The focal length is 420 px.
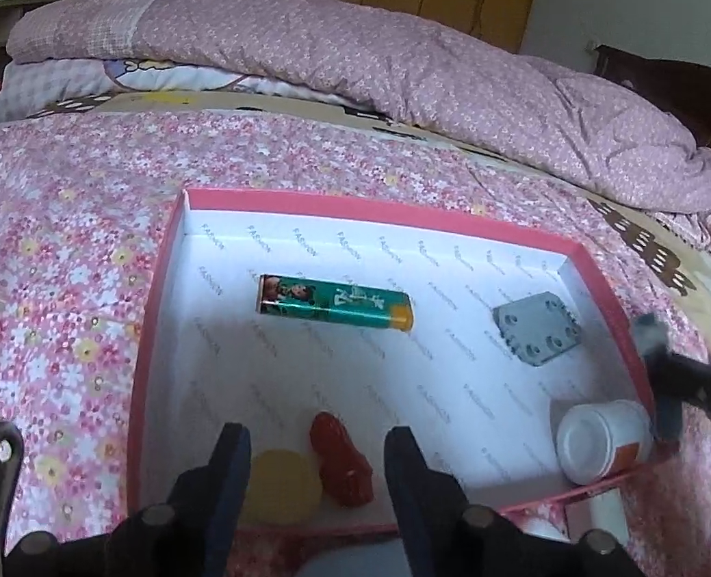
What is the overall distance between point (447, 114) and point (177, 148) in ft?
1.602

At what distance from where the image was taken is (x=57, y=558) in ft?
0.169

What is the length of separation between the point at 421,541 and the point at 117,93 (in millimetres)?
778

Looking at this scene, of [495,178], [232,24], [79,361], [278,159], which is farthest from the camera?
[232,24]

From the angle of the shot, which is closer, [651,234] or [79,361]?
[79,361]

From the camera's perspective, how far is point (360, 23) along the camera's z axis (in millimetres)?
674

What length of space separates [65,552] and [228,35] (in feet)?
2.399

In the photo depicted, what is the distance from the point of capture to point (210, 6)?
59.5 cm

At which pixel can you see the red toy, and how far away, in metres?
[341,467], 0.153 metres

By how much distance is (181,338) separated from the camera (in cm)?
18.4

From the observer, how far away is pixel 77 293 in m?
0.184

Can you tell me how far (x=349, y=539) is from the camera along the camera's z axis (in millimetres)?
135

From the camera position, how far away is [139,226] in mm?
225

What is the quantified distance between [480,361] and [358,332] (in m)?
0.071

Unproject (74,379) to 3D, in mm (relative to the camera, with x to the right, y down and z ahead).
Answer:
(-126, 39, 155)

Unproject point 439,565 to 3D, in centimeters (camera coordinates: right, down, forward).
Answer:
(1.8, 5.2, 6.7)

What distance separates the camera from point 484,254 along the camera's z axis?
0.287m
